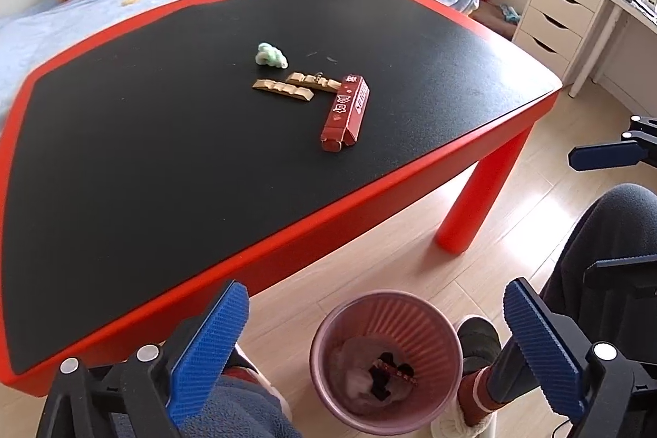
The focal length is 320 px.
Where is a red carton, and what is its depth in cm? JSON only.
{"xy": [344, 118], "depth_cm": 24.3}
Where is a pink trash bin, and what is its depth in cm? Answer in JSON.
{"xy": [420, 330], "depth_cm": 48.8}
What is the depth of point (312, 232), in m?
0.201
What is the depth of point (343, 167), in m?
0.232
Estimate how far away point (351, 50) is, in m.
0.340
